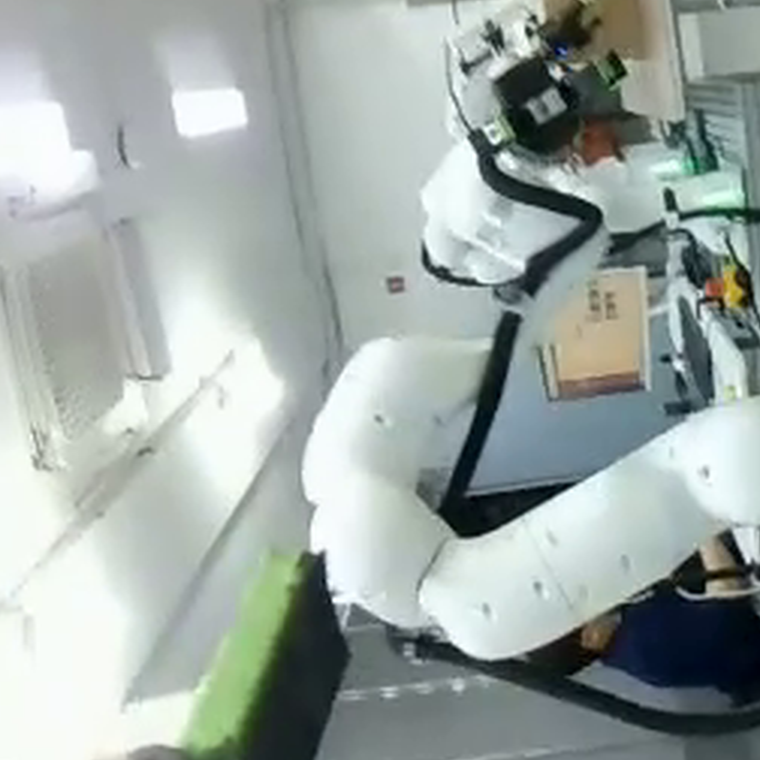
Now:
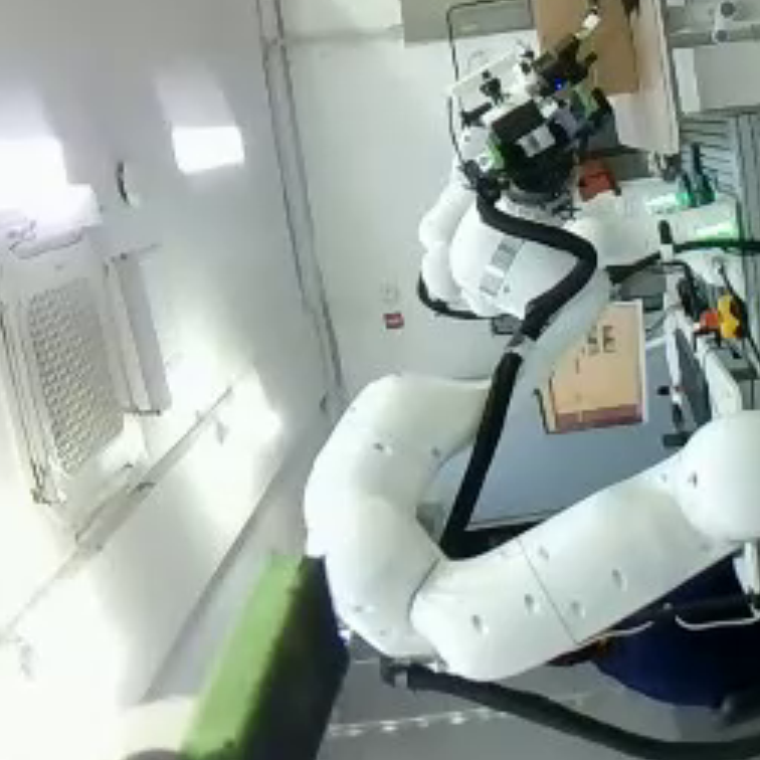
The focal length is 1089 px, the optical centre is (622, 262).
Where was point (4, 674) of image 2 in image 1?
[5, 644]
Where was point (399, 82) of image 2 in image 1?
[401, 46]
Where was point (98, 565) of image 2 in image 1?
[99, 531]
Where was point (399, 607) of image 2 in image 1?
[406, 592]
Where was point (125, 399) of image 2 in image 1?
[126, 365]
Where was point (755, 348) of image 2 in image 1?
[759, 317]
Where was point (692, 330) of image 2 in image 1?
[695, 298]
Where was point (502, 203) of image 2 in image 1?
[503, 162]
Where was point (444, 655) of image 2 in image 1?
[450, 632]
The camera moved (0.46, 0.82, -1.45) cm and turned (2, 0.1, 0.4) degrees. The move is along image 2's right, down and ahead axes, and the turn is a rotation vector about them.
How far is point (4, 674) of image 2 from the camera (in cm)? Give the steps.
Match in image 1: (5, 644)
Lens distortion: too large to triangulate
Depth by eye: about 187.0 cm
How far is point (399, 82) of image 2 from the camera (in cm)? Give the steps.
Match in image 1: (401, 46)
Lens distortion: small
With the camera's turn undone = (401, 46) rotated by (-2, -0.1, -0.4) degrees = (399, 87)
Shift in y = 87 - 82 = 5 px, too small to triangulate
Depth by eye: about 514.1 cm
